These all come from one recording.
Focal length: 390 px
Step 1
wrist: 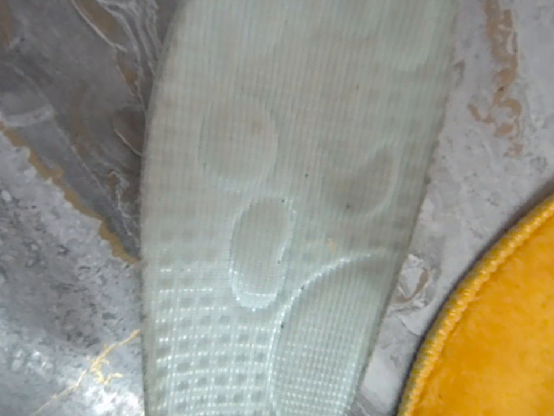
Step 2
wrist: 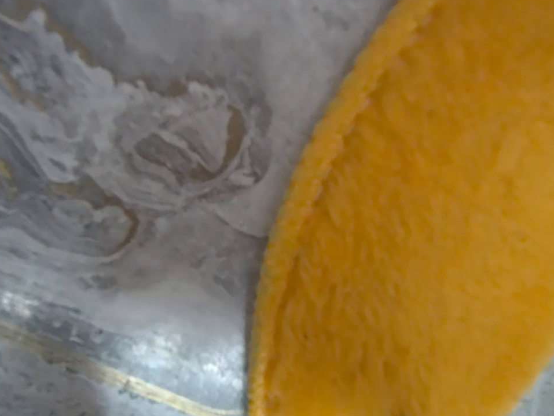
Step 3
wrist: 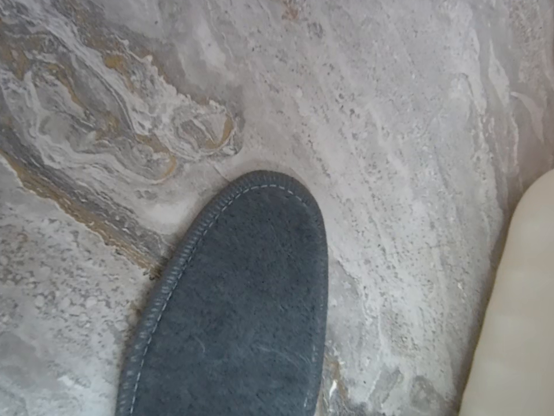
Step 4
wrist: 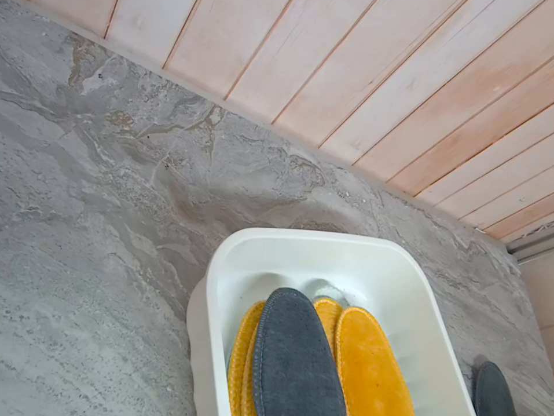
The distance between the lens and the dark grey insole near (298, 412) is 264 mm.
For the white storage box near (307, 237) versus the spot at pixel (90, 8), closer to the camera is the white storage box near (307, 237).
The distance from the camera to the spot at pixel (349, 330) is 344 mm.
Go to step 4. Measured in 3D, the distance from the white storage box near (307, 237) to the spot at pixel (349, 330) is 94 mm.
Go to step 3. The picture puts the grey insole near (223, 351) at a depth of 149 mm.
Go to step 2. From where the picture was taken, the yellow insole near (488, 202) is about 82 mm away.
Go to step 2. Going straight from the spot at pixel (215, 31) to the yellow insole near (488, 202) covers 61 mm.
